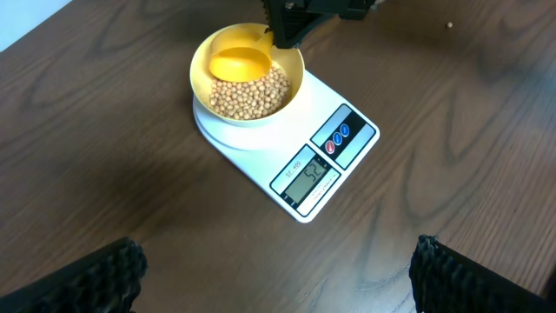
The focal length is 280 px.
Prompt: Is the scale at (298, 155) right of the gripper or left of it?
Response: right

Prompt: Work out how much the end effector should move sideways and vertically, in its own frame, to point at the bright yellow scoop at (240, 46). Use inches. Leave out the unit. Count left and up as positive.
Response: +1.6, +1.9

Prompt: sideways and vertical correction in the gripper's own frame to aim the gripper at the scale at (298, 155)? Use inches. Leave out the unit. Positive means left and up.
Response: -0.8, -2.8

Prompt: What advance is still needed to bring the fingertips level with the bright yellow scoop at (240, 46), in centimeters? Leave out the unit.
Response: 23.7

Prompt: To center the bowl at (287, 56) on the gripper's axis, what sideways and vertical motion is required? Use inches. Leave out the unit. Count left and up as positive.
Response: -0.3, +1.3

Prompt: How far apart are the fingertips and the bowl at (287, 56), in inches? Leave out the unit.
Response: 10.4

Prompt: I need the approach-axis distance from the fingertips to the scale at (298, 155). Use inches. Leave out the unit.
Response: 8.8

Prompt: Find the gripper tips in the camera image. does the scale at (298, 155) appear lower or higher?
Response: higher

